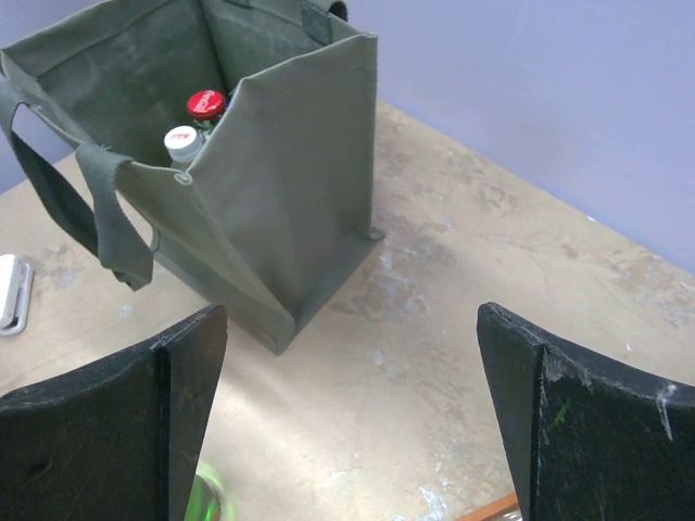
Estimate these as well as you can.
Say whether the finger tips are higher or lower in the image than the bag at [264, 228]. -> lower
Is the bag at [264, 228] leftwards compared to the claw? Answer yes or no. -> yes
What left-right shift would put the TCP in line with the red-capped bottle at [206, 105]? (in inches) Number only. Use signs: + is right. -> -4.1
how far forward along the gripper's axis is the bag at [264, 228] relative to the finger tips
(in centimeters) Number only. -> 17.7
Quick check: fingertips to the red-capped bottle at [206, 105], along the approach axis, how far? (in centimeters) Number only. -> 19.6
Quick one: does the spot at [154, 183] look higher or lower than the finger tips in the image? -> higher
